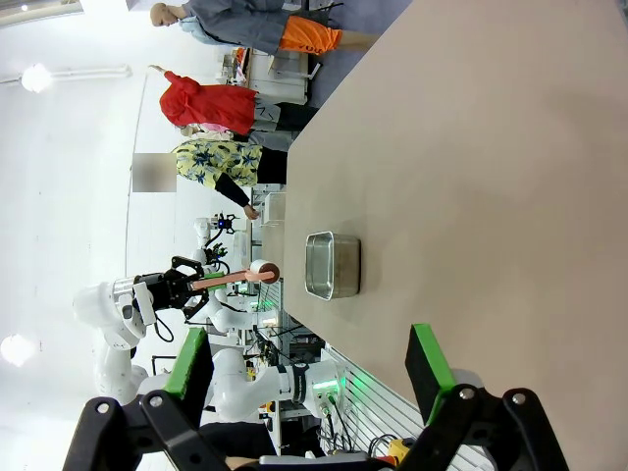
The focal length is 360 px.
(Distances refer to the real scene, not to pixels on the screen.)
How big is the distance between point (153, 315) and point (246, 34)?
1.88m

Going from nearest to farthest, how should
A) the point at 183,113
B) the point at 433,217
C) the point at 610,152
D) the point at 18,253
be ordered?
1. the point at 610,152
2. the point at 433,217
3. the point at 183,113
4. the point at 18,253

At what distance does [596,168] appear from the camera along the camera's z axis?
20.9 cm

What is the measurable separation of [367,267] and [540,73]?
16.69 inches

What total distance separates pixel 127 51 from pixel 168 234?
2697 mm

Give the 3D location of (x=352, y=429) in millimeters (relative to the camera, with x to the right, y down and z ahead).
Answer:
(113, 560, 962)

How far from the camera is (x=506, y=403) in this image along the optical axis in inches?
3.98

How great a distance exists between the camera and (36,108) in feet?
12.22

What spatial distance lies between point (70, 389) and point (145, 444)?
5.69m

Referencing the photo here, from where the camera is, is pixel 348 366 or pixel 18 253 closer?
pixel 348 366

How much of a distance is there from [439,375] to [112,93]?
5444 mm

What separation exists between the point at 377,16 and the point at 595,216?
101.44 inches

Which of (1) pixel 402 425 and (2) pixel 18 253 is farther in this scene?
(2) pixel 18 253

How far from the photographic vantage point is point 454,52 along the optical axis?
0.38 m

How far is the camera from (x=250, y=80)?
405.7 cm

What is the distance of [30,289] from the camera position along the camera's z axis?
12.544 feet

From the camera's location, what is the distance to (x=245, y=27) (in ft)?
6.03

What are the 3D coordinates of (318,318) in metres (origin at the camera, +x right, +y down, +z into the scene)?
(0.008, 0.186, 0.855)

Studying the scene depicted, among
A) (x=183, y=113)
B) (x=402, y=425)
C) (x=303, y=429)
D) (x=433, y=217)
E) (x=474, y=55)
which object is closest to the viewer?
(x=474, y=55)

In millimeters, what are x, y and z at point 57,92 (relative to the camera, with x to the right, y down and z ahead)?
(-3702, -2146, 3833)

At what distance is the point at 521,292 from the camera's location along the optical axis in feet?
0.94

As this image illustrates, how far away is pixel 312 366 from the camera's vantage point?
1094mm

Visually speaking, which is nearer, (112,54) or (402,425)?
(402,425)
